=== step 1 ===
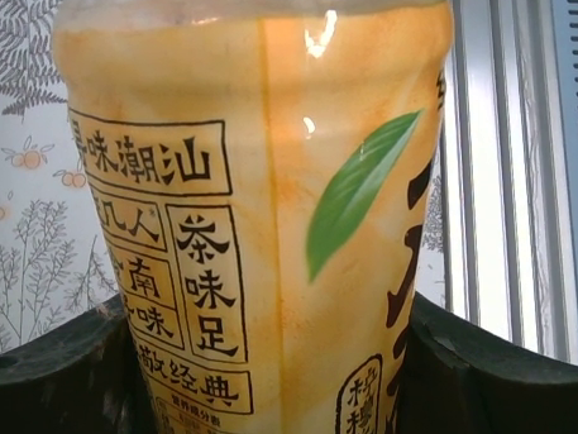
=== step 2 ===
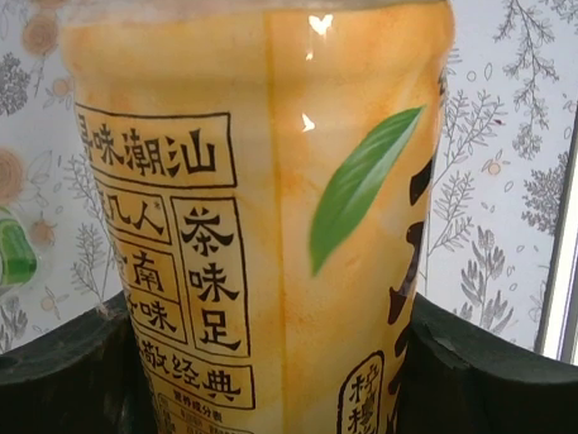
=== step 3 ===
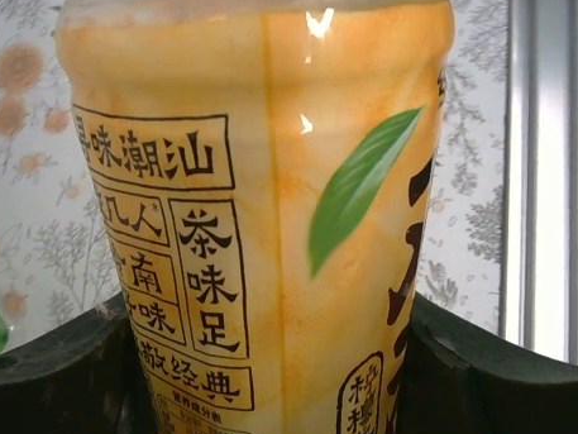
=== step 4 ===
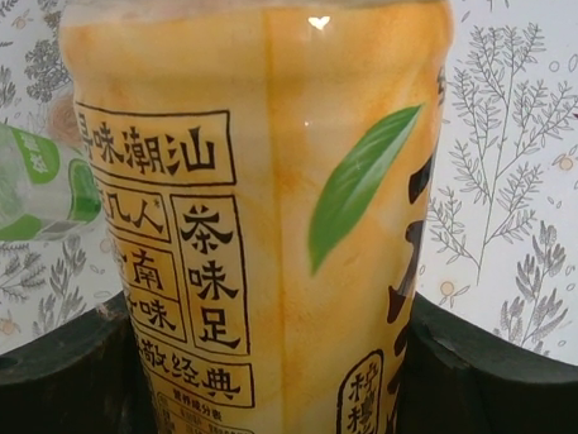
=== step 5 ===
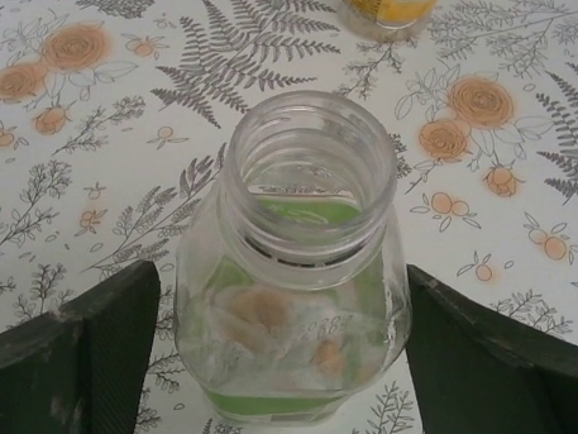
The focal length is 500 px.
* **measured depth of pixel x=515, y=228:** 264 mm
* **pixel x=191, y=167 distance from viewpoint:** 267 mm
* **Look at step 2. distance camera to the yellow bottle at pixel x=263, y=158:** 68 mm
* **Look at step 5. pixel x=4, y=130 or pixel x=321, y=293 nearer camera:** pixel x=321, y=293
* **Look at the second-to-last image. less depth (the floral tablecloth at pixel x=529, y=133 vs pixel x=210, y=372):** pixel x=210, y=372
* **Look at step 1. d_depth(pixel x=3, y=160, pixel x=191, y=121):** 280 mm
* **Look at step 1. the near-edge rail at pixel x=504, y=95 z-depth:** 370 mm
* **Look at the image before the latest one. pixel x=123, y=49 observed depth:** 63 mm
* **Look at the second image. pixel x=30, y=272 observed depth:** 307 mm
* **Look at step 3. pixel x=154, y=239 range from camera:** 74 mm
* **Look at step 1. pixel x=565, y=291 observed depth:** 351 mm
